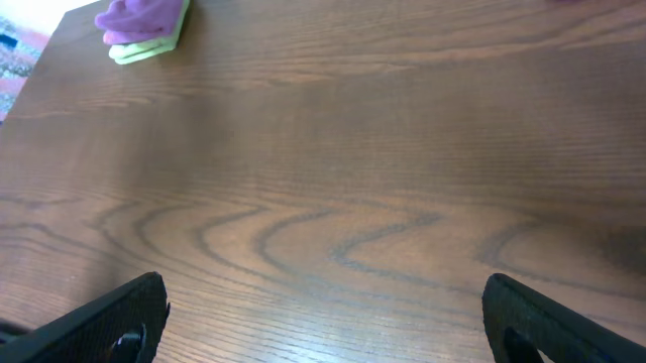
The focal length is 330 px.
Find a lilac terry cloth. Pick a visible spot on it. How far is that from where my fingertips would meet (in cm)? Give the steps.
Where the fingertips would meet: at (319, 300), depth ≈ 9.5 cm
Lilac terry cloth: at (137, 20), depth ≈ 56.5 cm
Forward = object depth - fingertip depth = 56.5 - 9.5 = 47.0 cm
Right of the fingertips ≈ -31.7 cm
Down from the fingertips ≈ -31.3 cm
Distance = √(forward² + right² + down²) = √(47.0² + (-31.7)² + (-31.3)²) = 64.8 cm
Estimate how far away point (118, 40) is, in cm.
59.1
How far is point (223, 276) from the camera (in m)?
0.377
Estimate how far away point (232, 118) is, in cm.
46.9
